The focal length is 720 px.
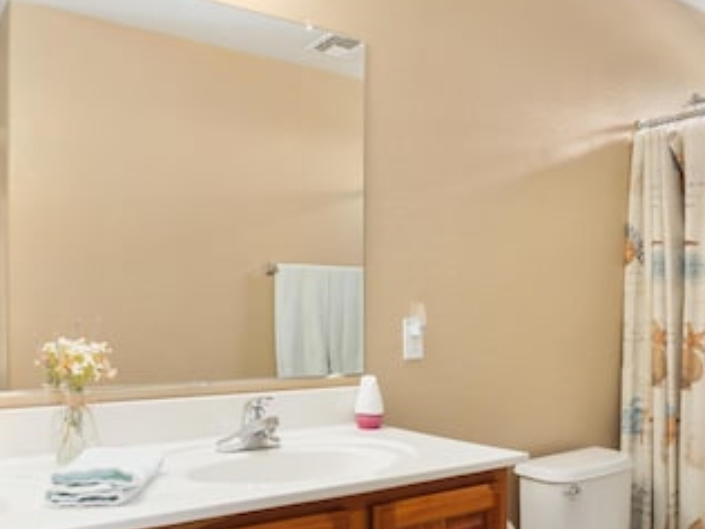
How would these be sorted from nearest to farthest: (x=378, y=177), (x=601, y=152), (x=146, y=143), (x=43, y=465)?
(x=43, y=465)
(x=146, y=143)
(x=378, y=177)
(x=601, y=152)

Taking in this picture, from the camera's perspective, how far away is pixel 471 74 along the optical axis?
2301 millimetres

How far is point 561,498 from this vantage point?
2.08m

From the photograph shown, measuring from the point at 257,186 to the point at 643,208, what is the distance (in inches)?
59.0

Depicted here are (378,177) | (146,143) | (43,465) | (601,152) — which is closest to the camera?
(43,465)

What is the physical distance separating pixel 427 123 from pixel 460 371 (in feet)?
2.46

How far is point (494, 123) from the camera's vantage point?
2.34 meters

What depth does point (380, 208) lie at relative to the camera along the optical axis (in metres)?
2.05

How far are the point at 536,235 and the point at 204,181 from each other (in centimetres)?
117

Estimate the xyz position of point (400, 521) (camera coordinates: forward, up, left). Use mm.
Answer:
(1344, -499, -93)

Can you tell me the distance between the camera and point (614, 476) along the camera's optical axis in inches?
87.2

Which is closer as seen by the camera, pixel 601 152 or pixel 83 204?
pixel 83 204

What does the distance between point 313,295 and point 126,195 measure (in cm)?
53

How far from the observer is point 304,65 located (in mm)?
1964

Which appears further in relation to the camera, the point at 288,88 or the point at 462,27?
the point at 462,27

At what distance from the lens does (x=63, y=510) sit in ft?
3.56

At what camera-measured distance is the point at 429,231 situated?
215cm

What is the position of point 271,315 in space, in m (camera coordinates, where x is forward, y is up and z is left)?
(1.85, -0.14, 0.21)

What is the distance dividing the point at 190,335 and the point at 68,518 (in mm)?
725

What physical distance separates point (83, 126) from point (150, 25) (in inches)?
11.9

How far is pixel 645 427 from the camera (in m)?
2.50

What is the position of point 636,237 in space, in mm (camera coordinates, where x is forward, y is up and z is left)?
(2653, 90, -1044)

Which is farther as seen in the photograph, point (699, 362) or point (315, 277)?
point (699, 362)
